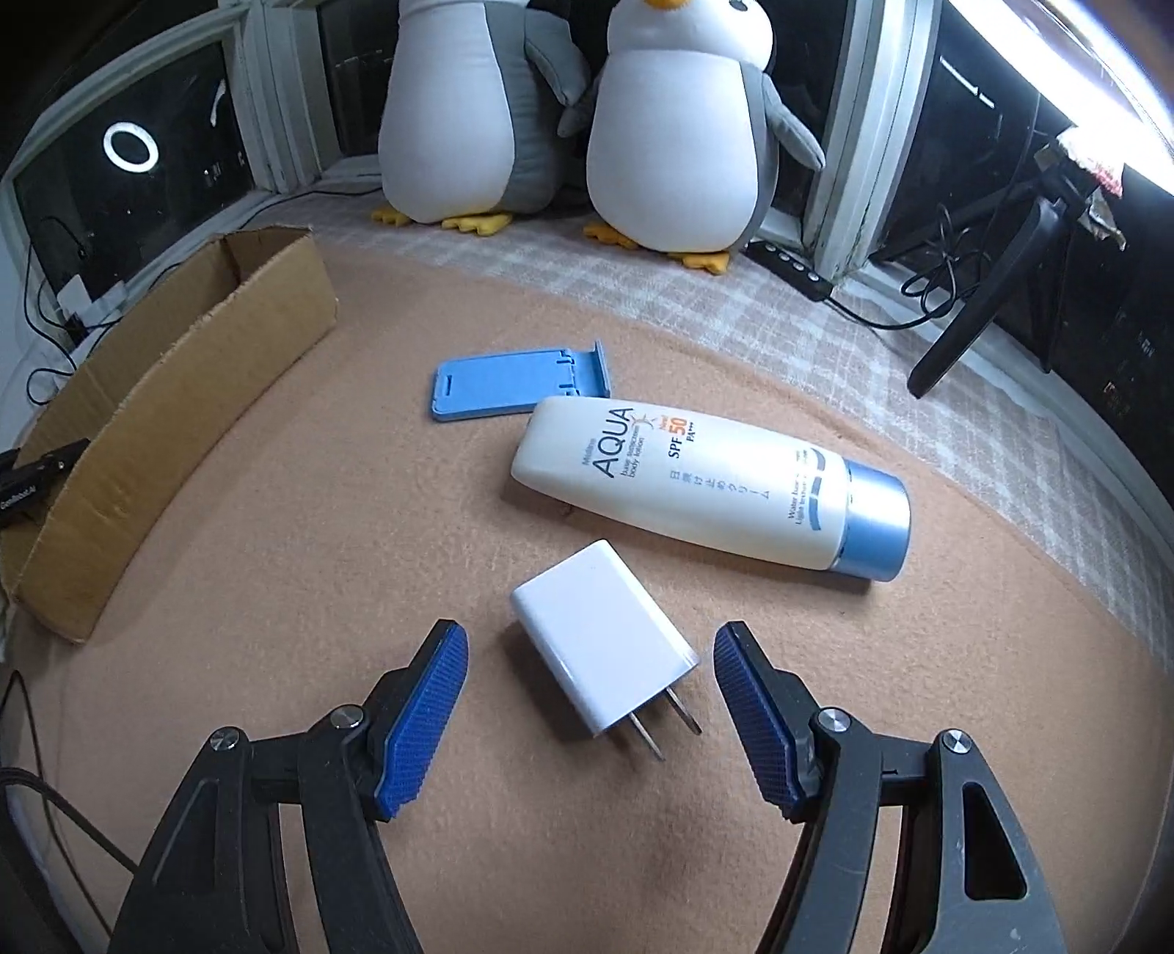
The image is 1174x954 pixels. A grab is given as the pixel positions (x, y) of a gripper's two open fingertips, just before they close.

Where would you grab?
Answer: [[517, 693], [675, 596]]

